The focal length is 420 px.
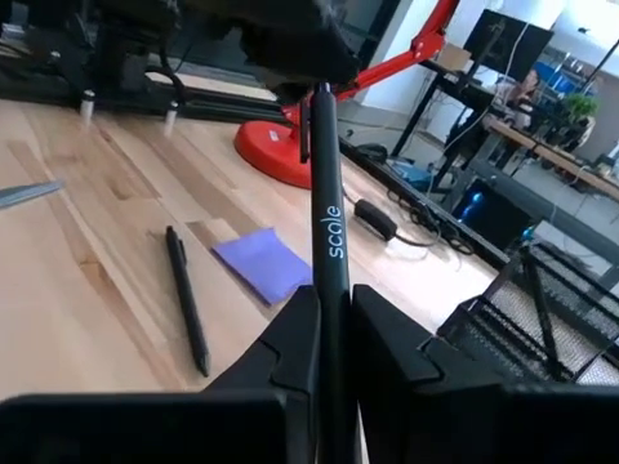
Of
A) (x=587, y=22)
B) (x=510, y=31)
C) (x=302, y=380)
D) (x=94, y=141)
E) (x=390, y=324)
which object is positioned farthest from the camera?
(x=587, y=22)

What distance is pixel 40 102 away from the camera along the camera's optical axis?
1.414ft

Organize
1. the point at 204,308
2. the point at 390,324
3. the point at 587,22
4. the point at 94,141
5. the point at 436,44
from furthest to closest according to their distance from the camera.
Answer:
the point at 587,22, the point at 436,44, the point at 94,141, the point at 204,308, the point at 390,324

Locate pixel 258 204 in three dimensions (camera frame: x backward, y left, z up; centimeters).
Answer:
(-45.9, 5.6, 3.0)

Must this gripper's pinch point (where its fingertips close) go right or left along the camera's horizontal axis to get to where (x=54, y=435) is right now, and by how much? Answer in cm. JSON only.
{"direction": "left", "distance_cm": 2.8}

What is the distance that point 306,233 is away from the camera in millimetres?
450

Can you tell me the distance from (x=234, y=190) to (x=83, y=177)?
0.155 meters

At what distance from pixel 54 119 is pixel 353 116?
481.6 cm

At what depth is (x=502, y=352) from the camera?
0.398m

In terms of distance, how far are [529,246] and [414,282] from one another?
0.389ft

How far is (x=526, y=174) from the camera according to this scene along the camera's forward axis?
11.358ft

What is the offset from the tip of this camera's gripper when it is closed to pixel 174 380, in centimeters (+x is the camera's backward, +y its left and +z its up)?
(-12.6, 8.4, -6.6)

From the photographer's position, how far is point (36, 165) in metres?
0.344

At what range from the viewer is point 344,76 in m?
0.241

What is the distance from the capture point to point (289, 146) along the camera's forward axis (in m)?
0.578

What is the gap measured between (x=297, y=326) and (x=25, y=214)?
0.293 m

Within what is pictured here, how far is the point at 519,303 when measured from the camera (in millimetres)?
405

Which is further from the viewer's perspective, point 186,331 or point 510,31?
point 510,31

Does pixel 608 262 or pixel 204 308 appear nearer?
pixel 204 308

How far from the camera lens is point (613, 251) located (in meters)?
2.891

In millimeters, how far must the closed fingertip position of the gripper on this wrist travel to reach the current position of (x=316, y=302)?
16

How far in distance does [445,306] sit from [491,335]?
59 millimetres

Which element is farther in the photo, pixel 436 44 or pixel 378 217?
pixel 436 44

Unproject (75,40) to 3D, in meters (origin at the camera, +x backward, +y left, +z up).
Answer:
(-0.533, 0.306, 0.250)

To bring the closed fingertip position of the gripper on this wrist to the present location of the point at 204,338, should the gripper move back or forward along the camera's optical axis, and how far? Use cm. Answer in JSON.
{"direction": "forward", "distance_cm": 16.2}

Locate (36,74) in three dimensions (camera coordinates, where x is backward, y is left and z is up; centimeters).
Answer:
(-43.6, 29.3, 17.0)

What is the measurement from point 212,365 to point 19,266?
0.445ft
